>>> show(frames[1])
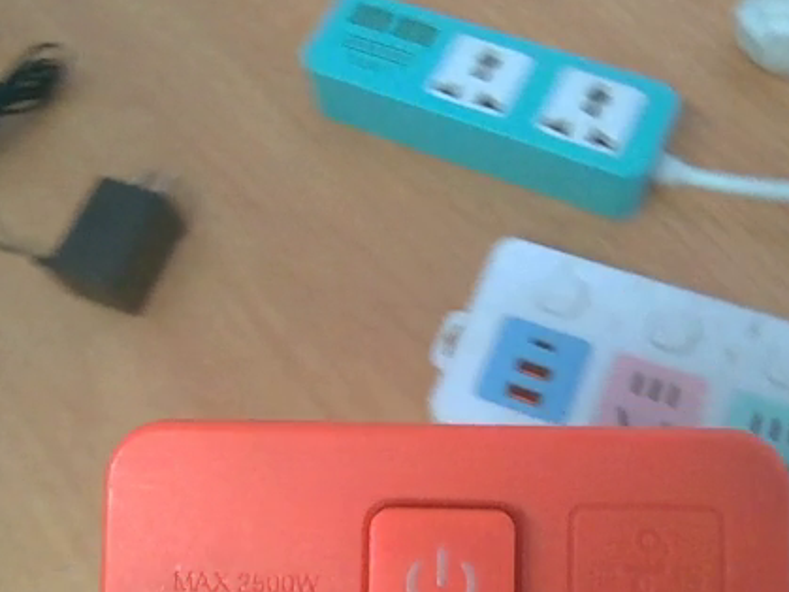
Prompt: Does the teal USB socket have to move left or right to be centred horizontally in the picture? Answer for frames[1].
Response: left

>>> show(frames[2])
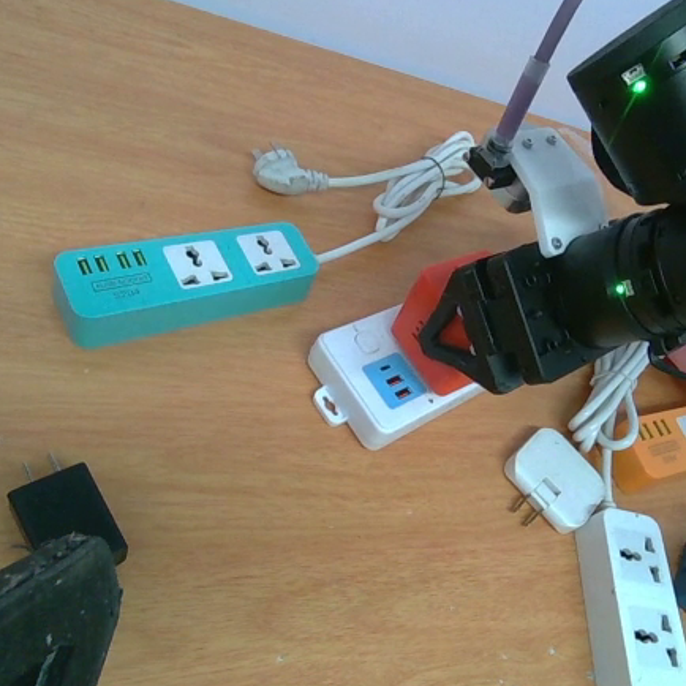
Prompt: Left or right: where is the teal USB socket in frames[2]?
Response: left

